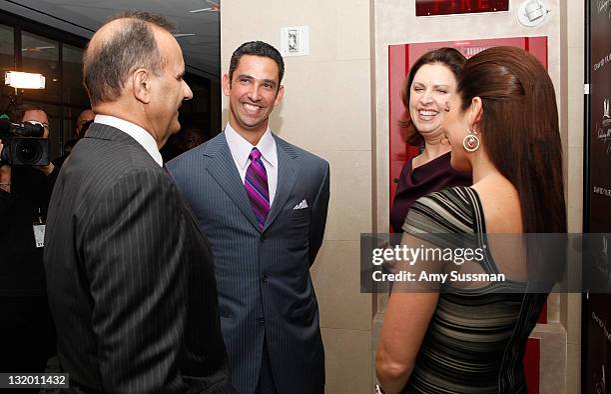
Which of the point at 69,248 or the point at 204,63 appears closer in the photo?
the point at 69,248

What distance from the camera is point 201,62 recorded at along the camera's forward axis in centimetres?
310

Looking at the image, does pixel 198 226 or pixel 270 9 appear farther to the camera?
pixel 270 9

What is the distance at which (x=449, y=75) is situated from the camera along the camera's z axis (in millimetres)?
1897

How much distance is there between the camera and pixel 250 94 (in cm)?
181

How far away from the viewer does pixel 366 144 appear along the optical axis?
2.35 meters

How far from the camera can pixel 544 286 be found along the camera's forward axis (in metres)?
1.07

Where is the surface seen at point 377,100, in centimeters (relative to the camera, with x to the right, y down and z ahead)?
(32, -42, 232)

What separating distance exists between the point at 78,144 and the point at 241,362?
0.88 metres

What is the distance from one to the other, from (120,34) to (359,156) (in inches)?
58.1

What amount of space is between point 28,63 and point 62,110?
465 millimetres

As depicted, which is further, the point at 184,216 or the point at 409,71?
the point at 409,71

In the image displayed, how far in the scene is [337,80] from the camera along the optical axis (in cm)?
237

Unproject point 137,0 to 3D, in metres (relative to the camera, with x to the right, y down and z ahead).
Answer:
(-1.15, -1.34, 3.63)

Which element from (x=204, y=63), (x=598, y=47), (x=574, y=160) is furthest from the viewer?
(x=204, y=63)

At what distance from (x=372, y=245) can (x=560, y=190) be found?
1.40 metres

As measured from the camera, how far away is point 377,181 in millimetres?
2361

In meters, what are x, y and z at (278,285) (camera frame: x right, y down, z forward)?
(-0.09, 0.27, 1.66)

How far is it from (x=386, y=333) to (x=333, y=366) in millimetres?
1482

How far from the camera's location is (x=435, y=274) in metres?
0.97

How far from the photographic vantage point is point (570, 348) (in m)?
2.15

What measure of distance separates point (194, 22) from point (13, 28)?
1258 mm

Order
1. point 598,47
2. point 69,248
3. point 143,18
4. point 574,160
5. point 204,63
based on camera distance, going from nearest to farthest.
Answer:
point 69,248 → point 143,18 → point 598,47 → point 574,160 → point 204,63
